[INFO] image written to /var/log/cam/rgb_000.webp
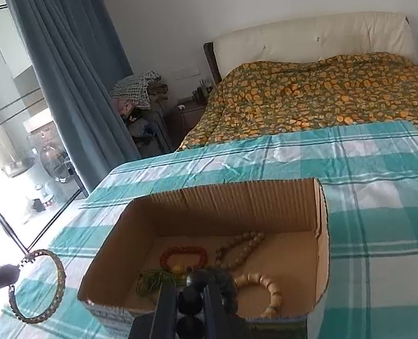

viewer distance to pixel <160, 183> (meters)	0.69
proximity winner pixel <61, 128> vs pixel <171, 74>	pixel <61, 128>
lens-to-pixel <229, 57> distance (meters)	2.24
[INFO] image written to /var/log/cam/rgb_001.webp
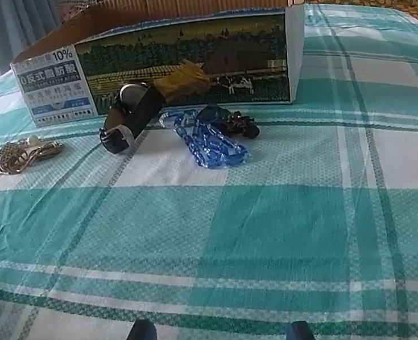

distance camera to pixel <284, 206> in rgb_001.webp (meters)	0.19
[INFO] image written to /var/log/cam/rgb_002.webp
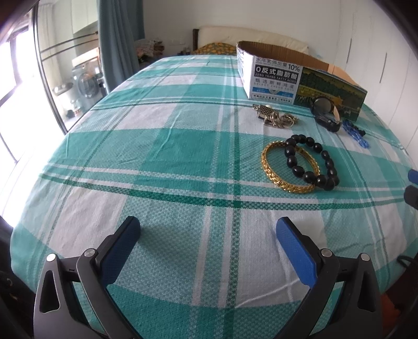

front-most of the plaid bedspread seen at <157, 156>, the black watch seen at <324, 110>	plaid bedspread
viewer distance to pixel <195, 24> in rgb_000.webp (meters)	2.30
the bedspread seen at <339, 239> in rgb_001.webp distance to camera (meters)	0.17
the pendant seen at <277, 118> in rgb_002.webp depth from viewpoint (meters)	0.20
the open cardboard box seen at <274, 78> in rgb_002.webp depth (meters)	0.21
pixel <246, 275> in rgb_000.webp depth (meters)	0.34
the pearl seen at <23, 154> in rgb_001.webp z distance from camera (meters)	0.29
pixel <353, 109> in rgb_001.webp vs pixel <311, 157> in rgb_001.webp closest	pixel <311, 157> in rgb_001.webp
